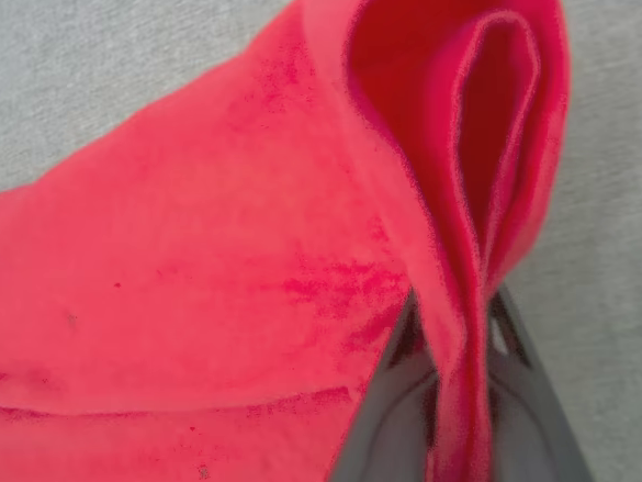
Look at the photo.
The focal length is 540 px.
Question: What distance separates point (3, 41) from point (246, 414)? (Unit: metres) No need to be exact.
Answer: approx. 0.19 m

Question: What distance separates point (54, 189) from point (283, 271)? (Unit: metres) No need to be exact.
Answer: approx. 0.09 m

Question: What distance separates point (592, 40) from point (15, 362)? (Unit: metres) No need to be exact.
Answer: approx. 0.22 m

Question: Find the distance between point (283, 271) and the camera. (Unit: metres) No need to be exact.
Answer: approx. 0.17 m

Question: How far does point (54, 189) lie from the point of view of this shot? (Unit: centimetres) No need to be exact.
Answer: approx. 21 cm

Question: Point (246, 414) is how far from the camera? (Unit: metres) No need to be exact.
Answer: approx. 0.18 m

